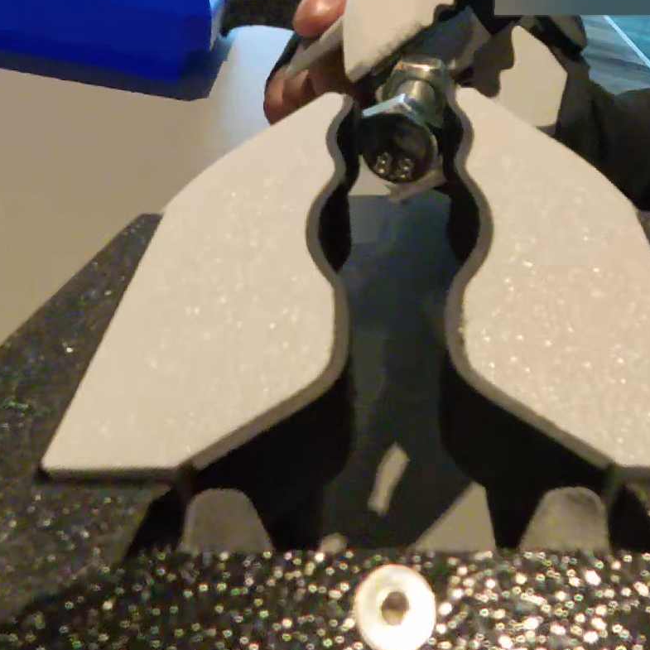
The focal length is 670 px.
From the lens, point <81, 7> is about 373 mm away.
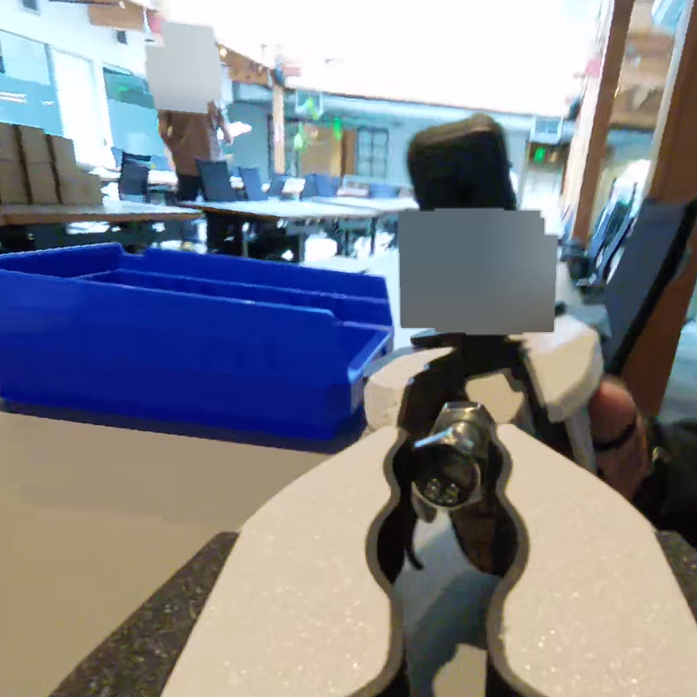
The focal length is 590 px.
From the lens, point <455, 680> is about 219 mm away.
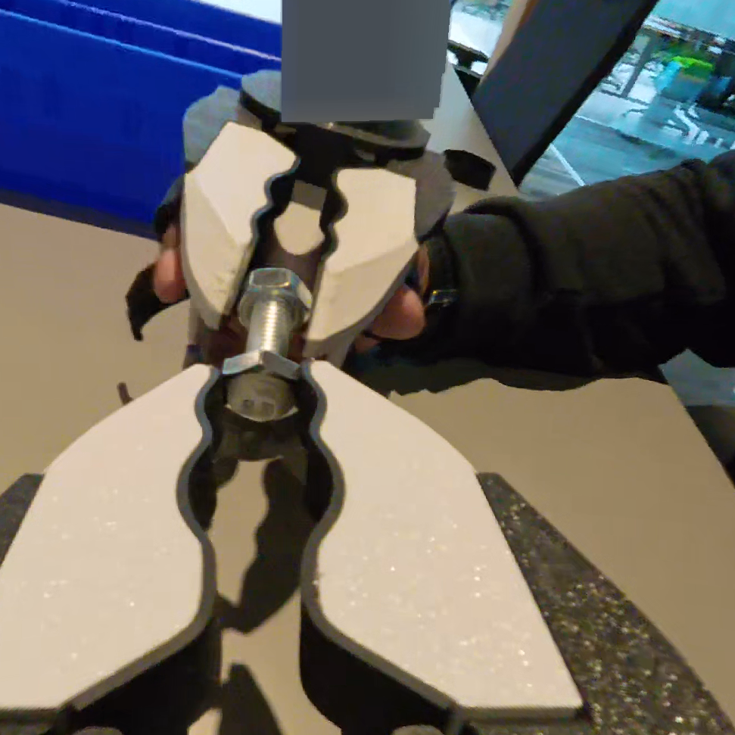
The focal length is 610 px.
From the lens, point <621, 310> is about 399 mm away.
